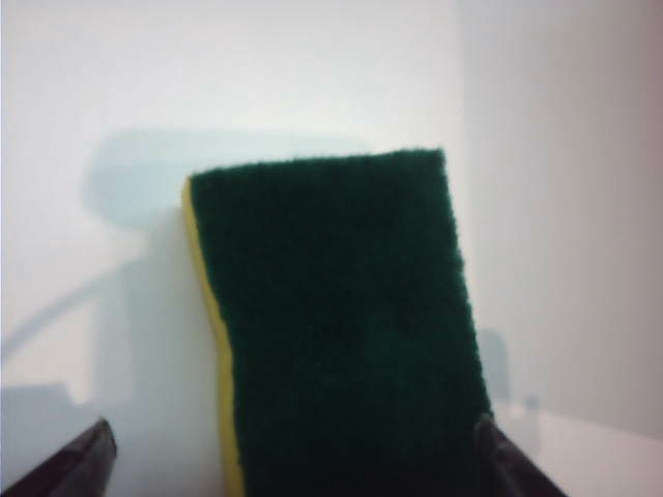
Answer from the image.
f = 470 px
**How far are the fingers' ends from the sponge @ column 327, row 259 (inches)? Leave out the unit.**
1.6

